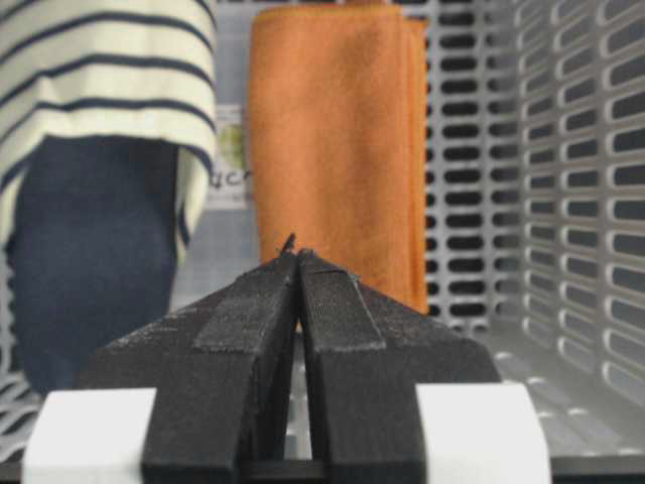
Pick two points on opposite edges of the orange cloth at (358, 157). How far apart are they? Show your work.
True size ~ 9.1 cm
Opposite edges: (248, 157), (424, 157)
Size in the image = 424 - 248 = 176 px
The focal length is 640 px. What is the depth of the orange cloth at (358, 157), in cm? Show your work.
Depth = focal length * true size / size in the image = 640 * 9.1 / 176 = 33.1 cm
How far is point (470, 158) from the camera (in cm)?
42.9
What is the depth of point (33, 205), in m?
0.300
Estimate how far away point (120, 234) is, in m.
0.308
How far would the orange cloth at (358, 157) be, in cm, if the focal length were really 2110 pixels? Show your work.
Depth = focal length * true size / size in the image = 2110 * 9.1 / 176 = 109.1 cm
